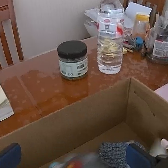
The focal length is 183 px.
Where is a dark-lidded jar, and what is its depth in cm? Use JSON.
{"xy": [72, 60], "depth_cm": 40.7}
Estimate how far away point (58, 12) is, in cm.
113.6
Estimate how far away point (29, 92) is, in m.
0.43
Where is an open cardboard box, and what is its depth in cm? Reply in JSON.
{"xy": [75, 114], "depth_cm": 25.2}
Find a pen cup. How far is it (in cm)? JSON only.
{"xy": [161, 43], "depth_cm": 43.3}
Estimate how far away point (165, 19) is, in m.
0.40
